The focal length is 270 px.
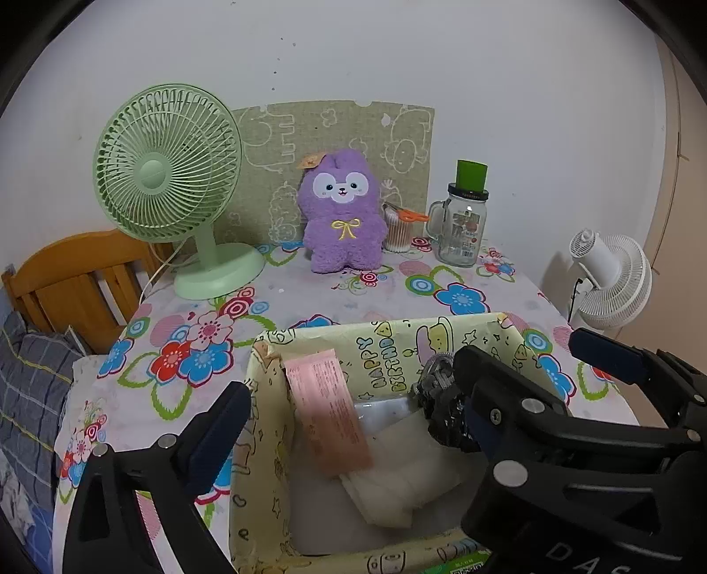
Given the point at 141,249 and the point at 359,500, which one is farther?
the point at 141,249

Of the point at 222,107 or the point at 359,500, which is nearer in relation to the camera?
the point at 359,500

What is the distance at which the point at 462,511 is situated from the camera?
0.504ft

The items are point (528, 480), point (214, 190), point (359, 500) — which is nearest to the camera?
point (528, 480)

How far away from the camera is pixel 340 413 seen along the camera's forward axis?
7.10 inches

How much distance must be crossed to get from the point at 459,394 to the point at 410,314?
0.21m

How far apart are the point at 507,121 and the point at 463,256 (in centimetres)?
35.2

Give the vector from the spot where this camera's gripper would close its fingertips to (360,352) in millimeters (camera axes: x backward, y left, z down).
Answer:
(-65, -3, -3)

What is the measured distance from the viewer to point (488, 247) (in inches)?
21.37

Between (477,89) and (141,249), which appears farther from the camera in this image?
(141,249)

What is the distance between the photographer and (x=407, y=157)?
18.57 inches

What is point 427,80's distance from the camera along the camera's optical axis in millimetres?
372

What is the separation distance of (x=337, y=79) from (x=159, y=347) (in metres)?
0.53

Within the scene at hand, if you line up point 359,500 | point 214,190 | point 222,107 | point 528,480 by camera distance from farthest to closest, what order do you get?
point 214,190 > point 222,107 > point 359,500 > point 528,480

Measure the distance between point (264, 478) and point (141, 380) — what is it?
0.820ft

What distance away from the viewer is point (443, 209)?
1.423 feet

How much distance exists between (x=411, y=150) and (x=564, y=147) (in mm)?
442

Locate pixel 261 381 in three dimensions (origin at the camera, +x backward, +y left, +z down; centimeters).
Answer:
(-16.1, 6.0, 4.6)

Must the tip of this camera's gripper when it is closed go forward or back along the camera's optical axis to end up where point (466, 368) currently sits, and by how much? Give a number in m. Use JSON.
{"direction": "back", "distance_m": 0.035}

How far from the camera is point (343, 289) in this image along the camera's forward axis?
1.327 ft

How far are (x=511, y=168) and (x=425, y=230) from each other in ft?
0.89

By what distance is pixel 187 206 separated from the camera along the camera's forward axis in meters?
0.27

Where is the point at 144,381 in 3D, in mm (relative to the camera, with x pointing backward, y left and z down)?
(-248, 258, 89)

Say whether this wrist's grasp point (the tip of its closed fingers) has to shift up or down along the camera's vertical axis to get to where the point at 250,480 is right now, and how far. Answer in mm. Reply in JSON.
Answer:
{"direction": "down", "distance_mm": 50}

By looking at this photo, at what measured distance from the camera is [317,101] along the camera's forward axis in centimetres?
38.4

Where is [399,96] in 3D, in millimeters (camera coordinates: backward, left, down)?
(-392, -80, -399)

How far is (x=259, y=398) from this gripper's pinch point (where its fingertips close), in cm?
6.5
